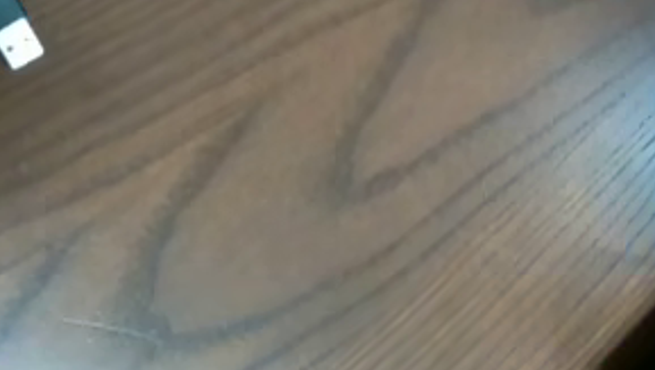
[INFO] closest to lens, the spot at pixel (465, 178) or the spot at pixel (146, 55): the spot at pixel (146, 55)
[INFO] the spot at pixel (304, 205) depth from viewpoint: 28.7 cm
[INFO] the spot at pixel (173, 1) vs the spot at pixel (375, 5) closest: the spot at pixel (173, 1)
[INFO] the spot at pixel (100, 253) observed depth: 24.1 cm
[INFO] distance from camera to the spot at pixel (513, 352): 34.0 cm
